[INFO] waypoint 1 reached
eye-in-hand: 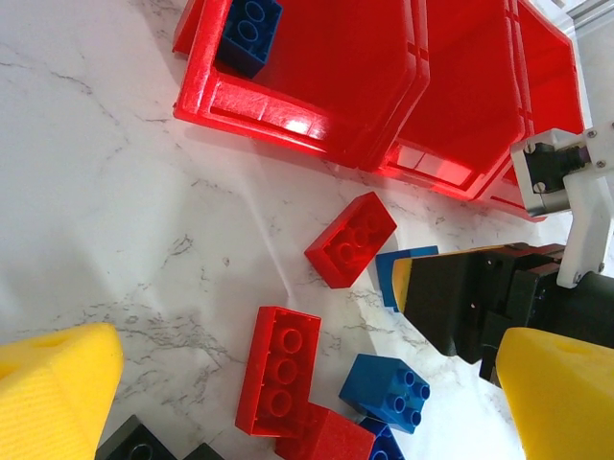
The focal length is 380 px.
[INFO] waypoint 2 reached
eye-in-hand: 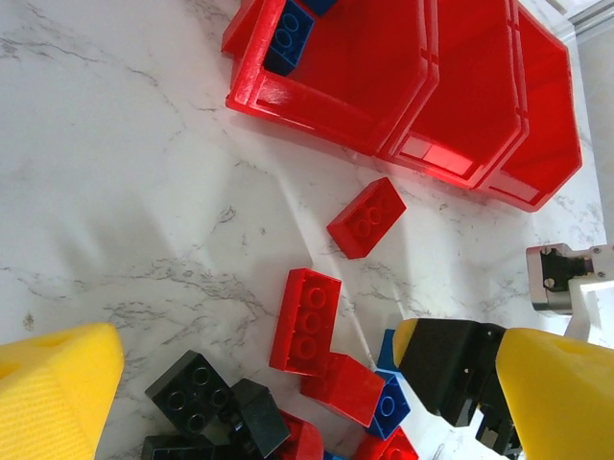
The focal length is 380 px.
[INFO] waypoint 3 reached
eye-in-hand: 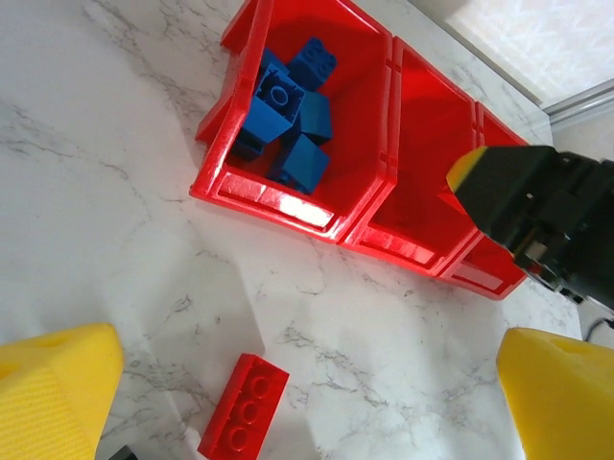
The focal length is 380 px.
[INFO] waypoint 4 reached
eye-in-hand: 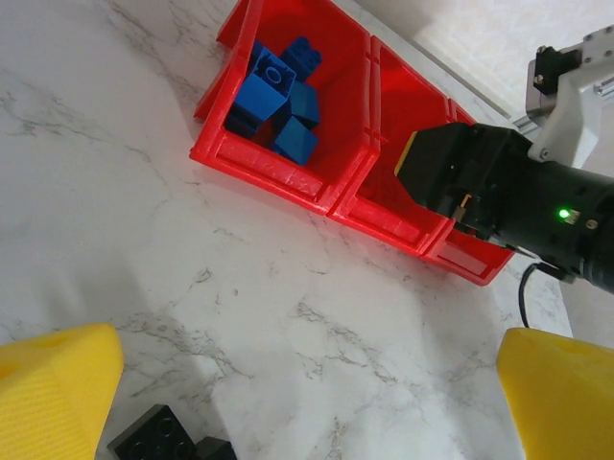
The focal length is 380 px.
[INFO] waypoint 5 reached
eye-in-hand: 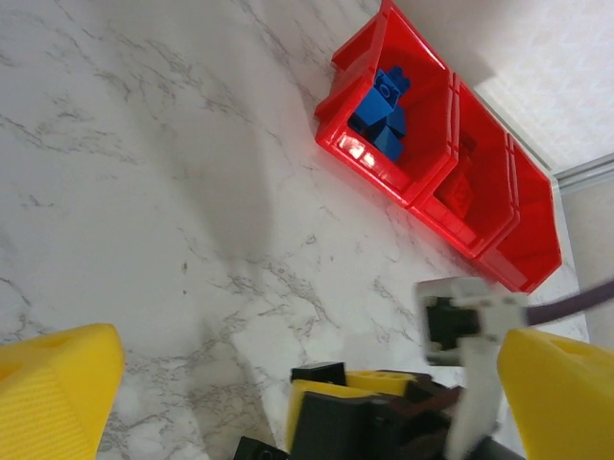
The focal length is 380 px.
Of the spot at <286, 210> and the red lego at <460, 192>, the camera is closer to the spot at <286, 210>.
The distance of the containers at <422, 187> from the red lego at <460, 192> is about 7.6 cm.
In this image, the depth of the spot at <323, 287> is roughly 32.2 cm.
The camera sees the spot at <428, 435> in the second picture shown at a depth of 31.0 cm.
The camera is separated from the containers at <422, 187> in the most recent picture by 37.4 cm.
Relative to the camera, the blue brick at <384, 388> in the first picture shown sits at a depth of 21.8 cm.
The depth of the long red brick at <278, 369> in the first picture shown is 20.1 cm.
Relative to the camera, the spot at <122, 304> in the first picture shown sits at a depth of 18.1 cm.
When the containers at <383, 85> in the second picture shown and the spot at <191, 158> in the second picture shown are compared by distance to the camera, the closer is the spot at <191, 158> in the second picture shown.
